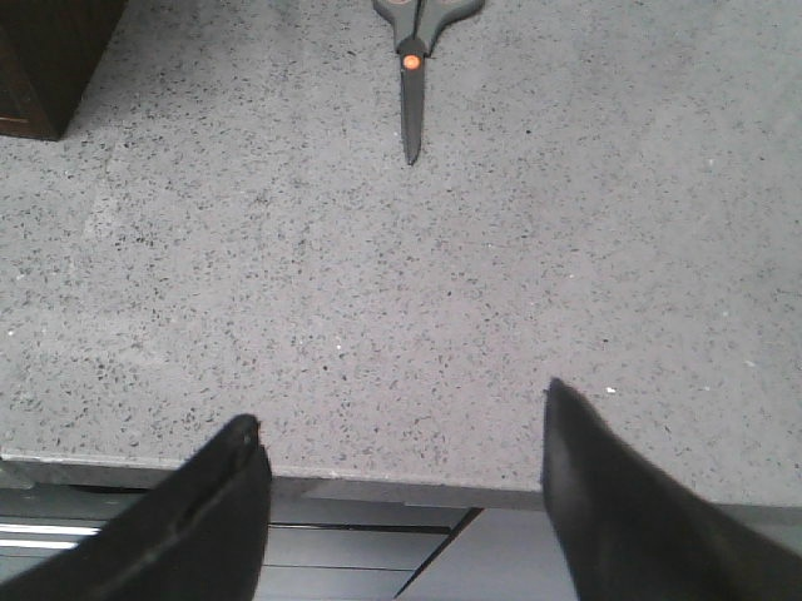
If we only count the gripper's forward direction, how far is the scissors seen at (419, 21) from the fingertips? 354mm
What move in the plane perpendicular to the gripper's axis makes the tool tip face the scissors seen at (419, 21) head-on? Right 9mm / up 91mm
